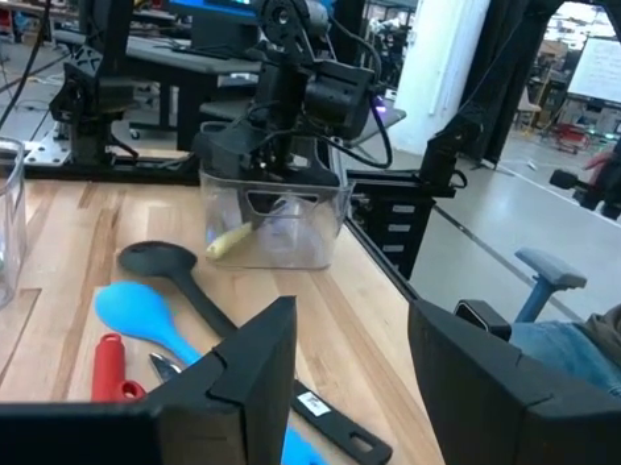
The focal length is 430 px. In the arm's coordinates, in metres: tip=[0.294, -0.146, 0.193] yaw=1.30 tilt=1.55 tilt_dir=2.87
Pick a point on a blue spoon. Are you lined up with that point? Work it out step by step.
Blue spoon: at (131, 307)
Spot straight below the gripper: below the picture
Error right in the picture ≈ -0.147 m
Error up in the picture ≈ 0.238 m
Picture right, in the arm's axes = (cos(yaw), sin(yaw)) = (cos(1.30), sin(1.30)) = (0.267, 0.964)
Picture up, in the arm's axes = (-sin(yaw), cos(yaw)) = (-0.964, 0.267)
Move = error right * picture right + error up * picture up = -0.147 * (0.267, 0.964) + 0.238 * (-0.964, 0.267) = (-0.269, -0.078) m
Goal = tip + move = (0.294, -0.146) + (-0.269, -0.078) = (0.025, -0.224) m
Distance to move = sqrt((-0.269)^2 + (-0.078)^2) = 0.280 m
Lined up (within 0.02 m)? 0.280 >= 0.02, so no
